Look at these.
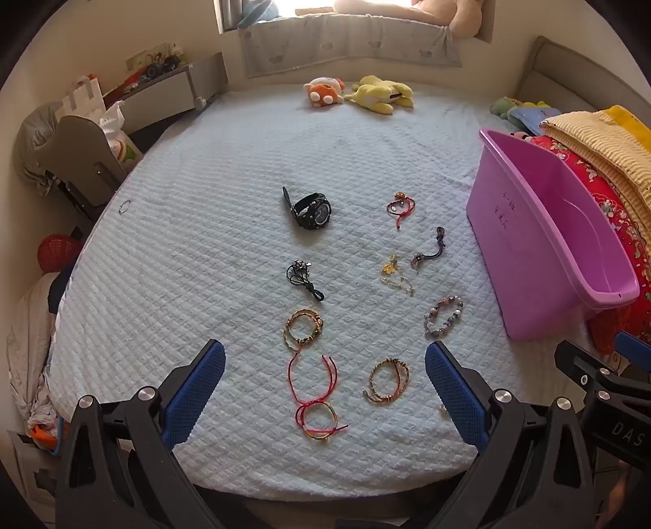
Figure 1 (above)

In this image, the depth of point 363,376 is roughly 30.5 centimetres.
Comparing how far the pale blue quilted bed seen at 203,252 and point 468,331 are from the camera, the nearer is point 468,331.
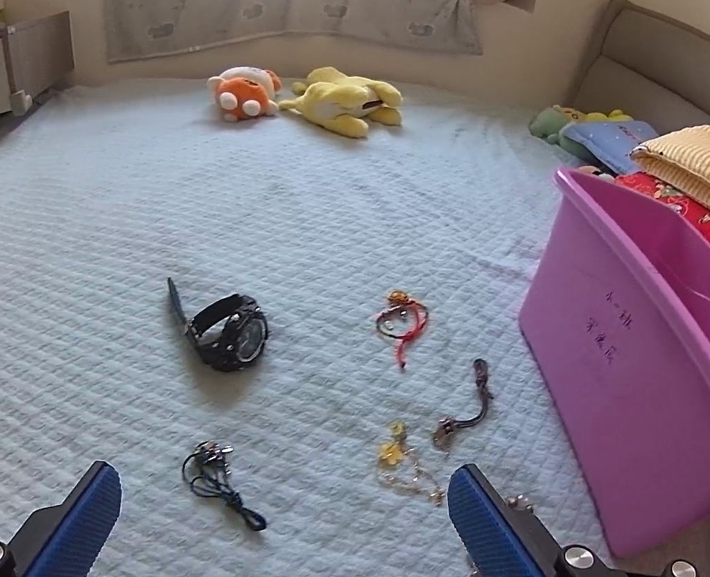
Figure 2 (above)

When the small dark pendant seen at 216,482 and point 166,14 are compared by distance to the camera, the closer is the small dark pendant seen at 216,482.
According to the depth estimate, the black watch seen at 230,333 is 33.2 centimetres from the camera.
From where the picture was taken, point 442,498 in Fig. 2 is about 30.0 centimetres away.
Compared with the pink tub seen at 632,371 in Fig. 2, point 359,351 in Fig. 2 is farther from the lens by 11.1 centimetres.
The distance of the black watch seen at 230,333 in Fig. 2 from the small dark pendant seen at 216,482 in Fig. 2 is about 12.0 centimetres.
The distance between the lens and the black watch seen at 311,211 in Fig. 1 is 41.8 centimetres.
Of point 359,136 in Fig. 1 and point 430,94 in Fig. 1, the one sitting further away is point 430,94 in Fig. 1.
